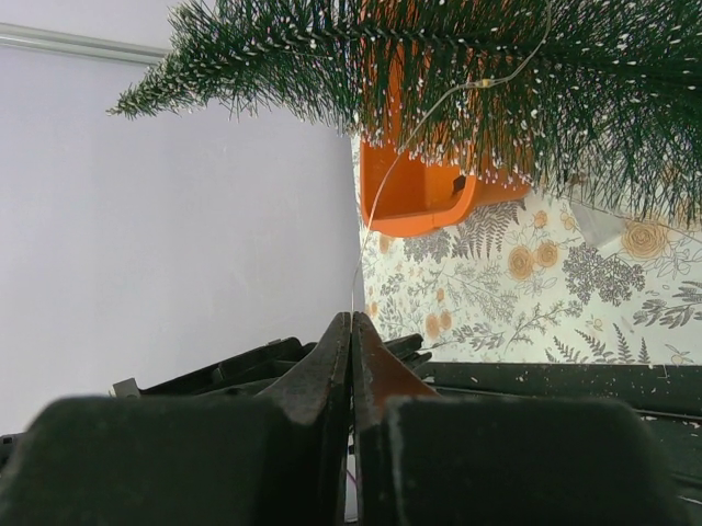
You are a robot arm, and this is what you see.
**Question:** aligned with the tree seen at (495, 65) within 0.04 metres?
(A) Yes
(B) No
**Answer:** B

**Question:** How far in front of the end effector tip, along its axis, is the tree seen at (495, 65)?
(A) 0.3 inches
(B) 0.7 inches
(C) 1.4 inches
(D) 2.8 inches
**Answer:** D

